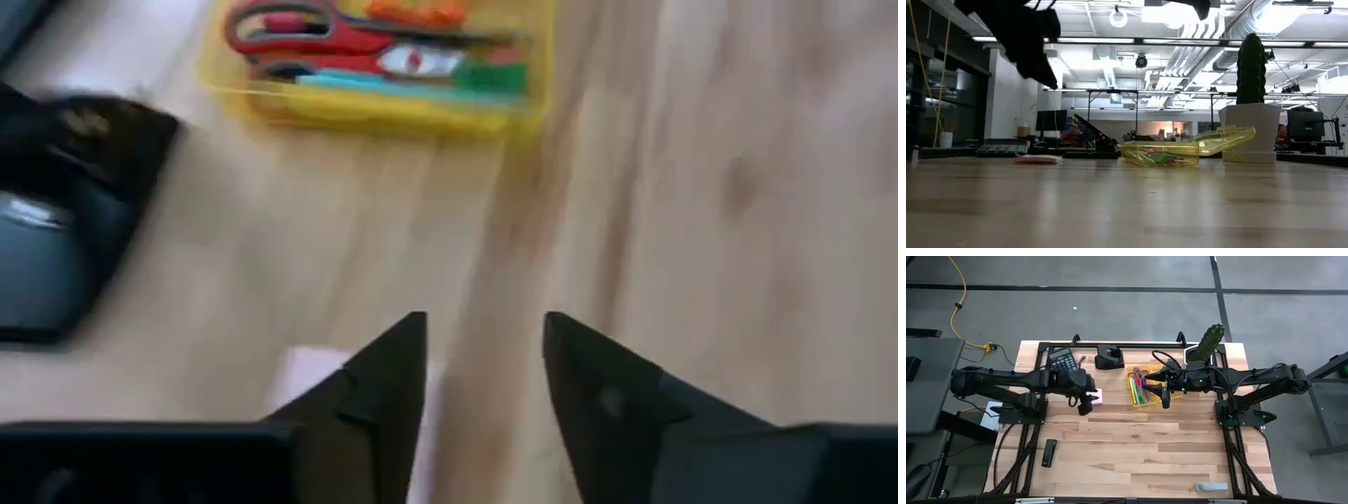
1. offset fingertips→the teal pencil seen at (373, 84), gripper frame, all three axes
(in millimeters) Leave out the unit. Positive means left and up and forward.
[+60, +59, +202]
